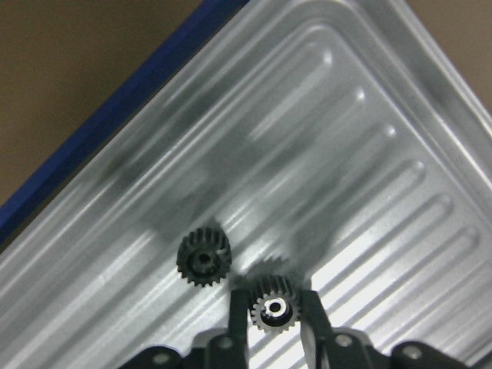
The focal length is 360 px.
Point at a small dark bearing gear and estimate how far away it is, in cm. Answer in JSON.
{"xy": [275, 307], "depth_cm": 14.7}
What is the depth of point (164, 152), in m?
0.139
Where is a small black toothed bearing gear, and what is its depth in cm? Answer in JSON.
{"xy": [204, 260], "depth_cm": 14.1}
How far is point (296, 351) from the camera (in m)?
0.122
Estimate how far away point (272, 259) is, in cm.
15.2
